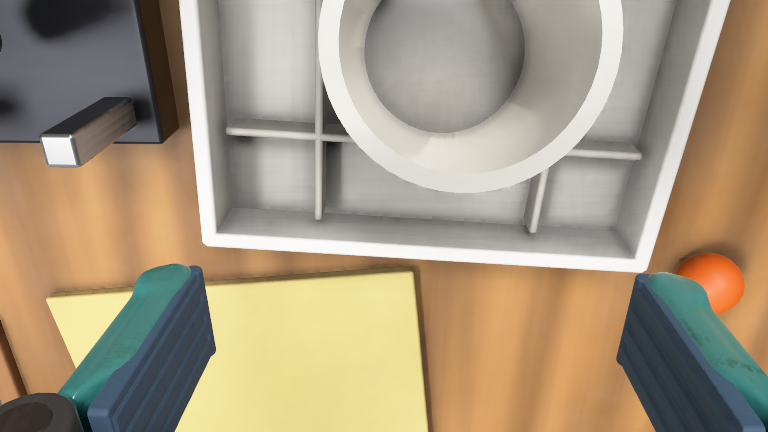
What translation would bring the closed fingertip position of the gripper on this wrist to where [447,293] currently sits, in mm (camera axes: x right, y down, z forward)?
(31, 24, 208)

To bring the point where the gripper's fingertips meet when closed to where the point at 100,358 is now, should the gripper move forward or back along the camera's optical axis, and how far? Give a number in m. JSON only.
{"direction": "back", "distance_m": 0.033}

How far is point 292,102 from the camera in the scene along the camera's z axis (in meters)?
0.284

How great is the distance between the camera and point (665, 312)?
114 mm

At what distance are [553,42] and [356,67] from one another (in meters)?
0.073

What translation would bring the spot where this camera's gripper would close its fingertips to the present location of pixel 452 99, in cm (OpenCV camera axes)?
(2.3, -7.4, 12.1)

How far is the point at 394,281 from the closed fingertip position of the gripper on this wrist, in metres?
0.196

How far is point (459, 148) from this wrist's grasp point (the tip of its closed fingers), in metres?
0.102

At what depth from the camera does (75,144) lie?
0.717 feet

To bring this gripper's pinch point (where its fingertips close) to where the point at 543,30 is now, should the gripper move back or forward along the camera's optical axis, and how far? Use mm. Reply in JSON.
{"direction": "forward", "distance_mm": 88}

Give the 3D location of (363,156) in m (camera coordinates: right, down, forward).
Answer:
(-0.011, -0.031, 0.296)

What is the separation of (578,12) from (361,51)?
90 millimetres

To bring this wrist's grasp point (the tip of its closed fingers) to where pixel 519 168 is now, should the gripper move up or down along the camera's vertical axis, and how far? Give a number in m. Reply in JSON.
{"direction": "up", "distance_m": 0.037}

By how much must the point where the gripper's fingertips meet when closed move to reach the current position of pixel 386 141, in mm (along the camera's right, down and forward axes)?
(-6, -46, 51)

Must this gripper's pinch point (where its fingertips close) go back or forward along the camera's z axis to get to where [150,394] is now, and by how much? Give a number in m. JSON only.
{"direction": "back", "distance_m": 0.029}

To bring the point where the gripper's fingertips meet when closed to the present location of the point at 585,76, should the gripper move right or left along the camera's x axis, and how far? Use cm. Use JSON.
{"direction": "right", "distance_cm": 5.6}

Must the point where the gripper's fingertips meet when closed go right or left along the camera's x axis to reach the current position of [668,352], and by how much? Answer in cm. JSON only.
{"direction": "right", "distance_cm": 4.7}

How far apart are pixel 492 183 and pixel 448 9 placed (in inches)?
4.04

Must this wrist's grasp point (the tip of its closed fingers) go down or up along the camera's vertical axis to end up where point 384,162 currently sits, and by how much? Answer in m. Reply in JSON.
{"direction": "up", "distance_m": 0.039}

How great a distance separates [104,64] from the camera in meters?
0.259
